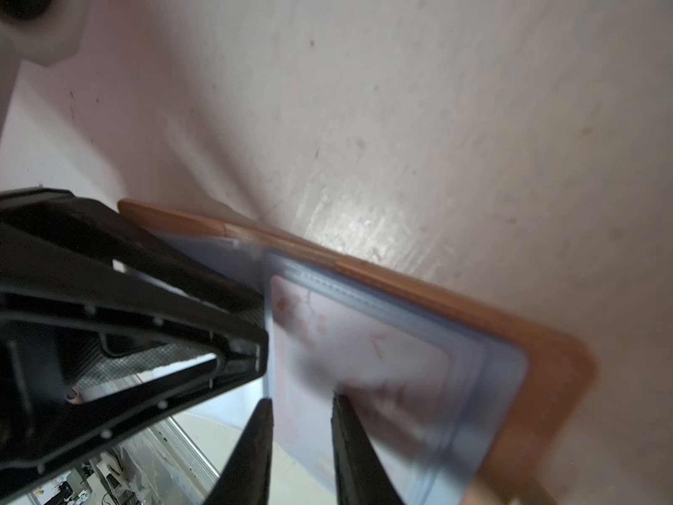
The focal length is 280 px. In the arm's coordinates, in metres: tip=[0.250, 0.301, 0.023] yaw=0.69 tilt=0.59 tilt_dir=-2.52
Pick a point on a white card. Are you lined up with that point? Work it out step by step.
White card: at (366, 349)
Spot straight below the gripper: (324, 390)
Offset right in the image ≈ 0.014 m
Offset up in the image ≈ 0.025 m
Image right, in the arm's axes = (cos(yaw), sin(yaw)) = (cos(0.69), sin(0.69)) = (0.771, 0.637)
Image up, in the arm's axes = (-sin(yaw), cos(yaw)) = (-0.637, 0.771)
Move = offset right * image right + offset up * image up = 0.014 * (0.771, 0.637) + 0.025 * (-0.637, 0.771) = (-0.005, 0.028) m
Target = tip + move = (0.250, 0.301) + (-0.005, 0.028) = (0.245, 0.329) m
Distance to move = sqrt((-0.005)^2 + 0.028^2) = 0.028 m
Lined up (within 0.02 m)? 0.028 >= 0.02, so no
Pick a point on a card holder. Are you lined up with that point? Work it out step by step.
Card holder: at (549, 372)
Spot straight below the gripper: (324, 390)
Offset right in the image ≈ 0.055 m
Offset up in the image ≈ 0.037 m
Image right, in the arm's axes = (cos(yaw), sin(yaw)) = (cos(0.69), sin(0.69)) = (0.771, 0.637)
Image up, in the arm's axes = (-sin(yaw), cos(yaw)) = (-0.637, 0.771)
Move = offset right * image right + offset up * image up = 0.055 * (0.771, 0.637) + 0.037 * (-0.637, 0.771) = (0.019, 0.064) m
Target = tip + move = (0.250, 0.301) + (0.019, 0.064) = (0.269, 0.365) m
Distance to move = sqrt(0.019^2 + 0.064^2) = 0.067 m
Lined up (within 0.02 m)? 0.067 >= 0.02, so no
